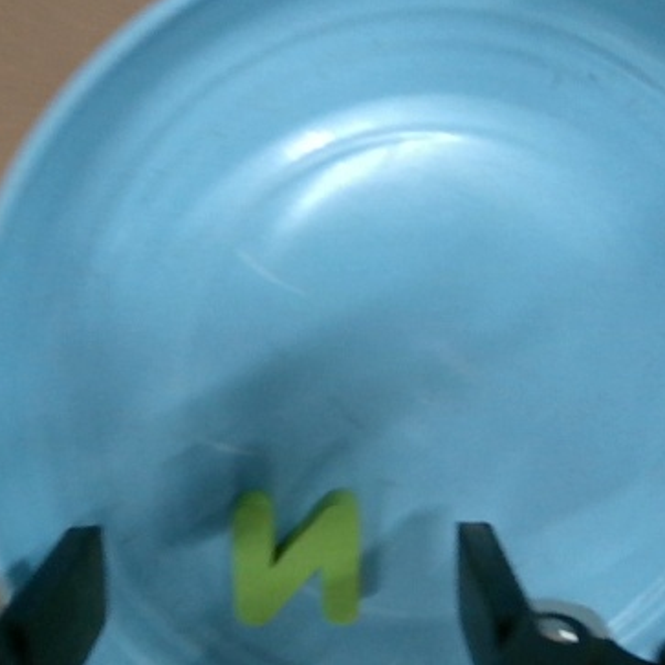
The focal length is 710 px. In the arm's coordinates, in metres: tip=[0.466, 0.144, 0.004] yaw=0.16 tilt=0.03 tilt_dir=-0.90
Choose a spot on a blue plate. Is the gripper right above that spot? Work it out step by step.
Blue plate: at (451, 213)
Spot straight below the gripper: (280, 546)
Offset right in the image ~ 0.040 m
Offset up in the image ~ 0.076 m
Image right, in the arm's axes = (cos(yaw), sin(yaw)) = (cos(0.16), sin(0.16)) = (0.987, 0.159)
Image up, in the arm's axes = (-sin(yaw), cos(yaw)) = (-0.159, 0.987)
Move = offset right * image right + offset up * image up = 0.040 * (0.987, 0.159) + 0.076 * (-0.159, 0.987) = (0.027, 0.081) m
Target = tip + move = (0.466, 0.144) + (0.027, 0.081) = (0.493, 0.225) m
Distance to move = sqrt(0.027**2 + 0.081**2) = 0.085 m
Lined up (within 0.02 m)? 0.085 >= 0.02, so no
